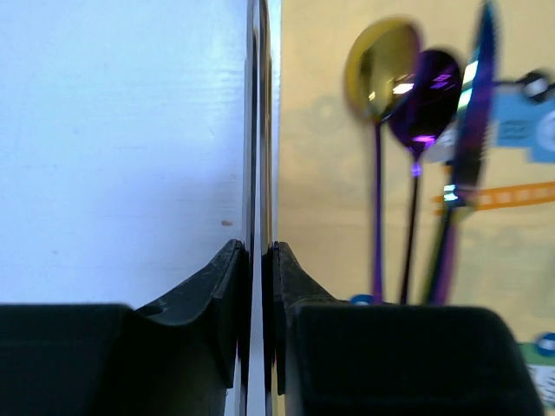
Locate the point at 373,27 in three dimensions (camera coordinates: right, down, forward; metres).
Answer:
(0.056, -0.101, 0.185)

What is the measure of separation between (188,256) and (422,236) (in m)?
0.15

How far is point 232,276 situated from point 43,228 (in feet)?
0.58

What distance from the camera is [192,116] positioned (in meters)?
0.20

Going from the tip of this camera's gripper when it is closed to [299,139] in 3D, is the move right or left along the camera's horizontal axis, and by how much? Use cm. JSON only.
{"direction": "right", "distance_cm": 2.2}

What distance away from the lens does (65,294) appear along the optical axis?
22.7 centimetres

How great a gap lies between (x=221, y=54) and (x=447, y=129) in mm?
137

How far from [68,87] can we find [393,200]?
0.20 metres

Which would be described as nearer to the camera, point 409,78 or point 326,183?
point 409,78

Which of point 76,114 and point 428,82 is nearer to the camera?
point 428,82

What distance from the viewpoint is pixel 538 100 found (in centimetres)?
19.2

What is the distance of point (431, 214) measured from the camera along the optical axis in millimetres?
207

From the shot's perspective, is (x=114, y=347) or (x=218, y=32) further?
(x=218, y=32)

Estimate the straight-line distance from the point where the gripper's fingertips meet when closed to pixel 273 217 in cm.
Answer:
6.3

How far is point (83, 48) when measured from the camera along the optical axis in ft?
0.64

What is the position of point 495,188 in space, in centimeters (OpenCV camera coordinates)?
(13.5, -1.4, 20.3)

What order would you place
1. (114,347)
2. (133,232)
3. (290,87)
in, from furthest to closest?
(133,232) → (290,87) → (114,347)

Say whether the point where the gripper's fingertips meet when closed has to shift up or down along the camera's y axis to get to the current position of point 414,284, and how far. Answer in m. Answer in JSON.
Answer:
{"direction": "down", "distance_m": 0.030}

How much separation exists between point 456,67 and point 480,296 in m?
0.14

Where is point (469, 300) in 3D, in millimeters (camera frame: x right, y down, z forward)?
(129, 58, 219)

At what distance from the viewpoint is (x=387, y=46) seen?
0.18m

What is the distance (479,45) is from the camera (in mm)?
186

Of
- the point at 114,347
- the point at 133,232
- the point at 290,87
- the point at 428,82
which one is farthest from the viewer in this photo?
the point at 133,232

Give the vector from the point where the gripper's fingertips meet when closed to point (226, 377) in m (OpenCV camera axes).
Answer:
(-0.007, 0.029, -0.057)

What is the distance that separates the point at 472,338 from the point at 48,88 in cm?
24.0

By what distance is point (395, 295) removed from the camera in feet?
0.72

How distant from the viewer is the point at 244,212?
211 millimetres
